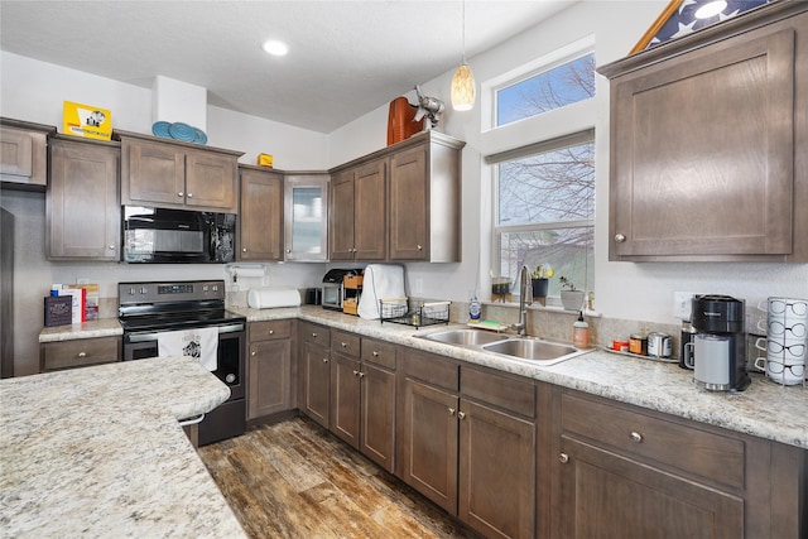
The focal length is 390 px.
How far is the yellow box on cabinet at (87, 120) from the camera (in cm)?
282.8
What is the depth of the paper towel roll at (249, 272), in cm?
380.9
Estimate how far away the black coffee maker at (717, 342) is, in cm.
134.1
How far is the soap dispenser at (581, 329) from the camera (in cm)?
203.9
